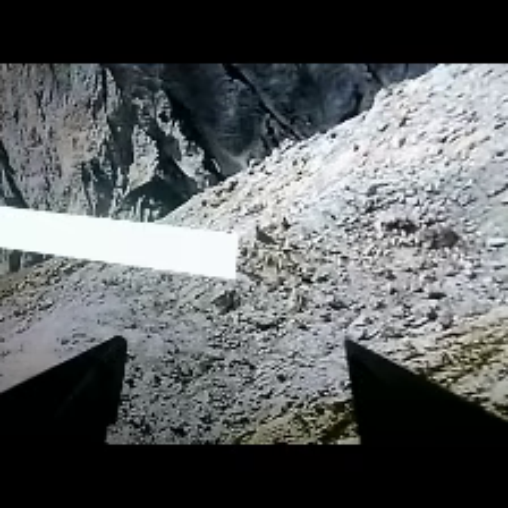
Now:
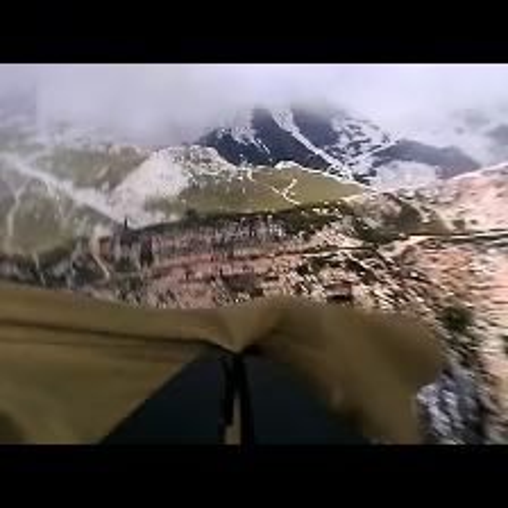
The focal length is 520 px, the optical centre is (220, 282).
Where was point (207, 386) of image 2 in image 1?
on the gripper
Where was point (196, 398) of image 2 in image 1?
on the gripper
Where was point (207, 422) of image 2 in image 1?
on the gripper
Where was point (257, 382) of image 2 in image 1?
on the gripper
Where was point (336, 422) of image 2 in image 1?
on the gripper
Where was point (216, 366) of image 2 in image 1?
on the gripper
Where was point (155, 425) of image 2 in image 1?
on the gripper
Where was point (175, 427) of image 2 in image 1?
on the gripper
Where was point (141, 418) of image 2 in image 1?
on the gripper
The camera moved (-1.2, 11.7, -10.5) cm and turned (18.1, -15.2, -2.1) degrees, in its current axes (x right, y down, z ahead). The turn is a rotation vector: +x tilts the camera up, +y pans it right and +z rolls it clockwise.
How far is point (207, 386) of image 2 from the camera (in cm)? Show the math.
Same point in image 1: it moves with the camera, so can't triangulate
Depth by eye ≈ 12.4 cm
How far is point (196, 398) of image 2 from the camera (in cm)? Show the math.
Same point in image 1: it moves with the camera, so can't triangulate
Depth by eye ≈ 11.7 cm
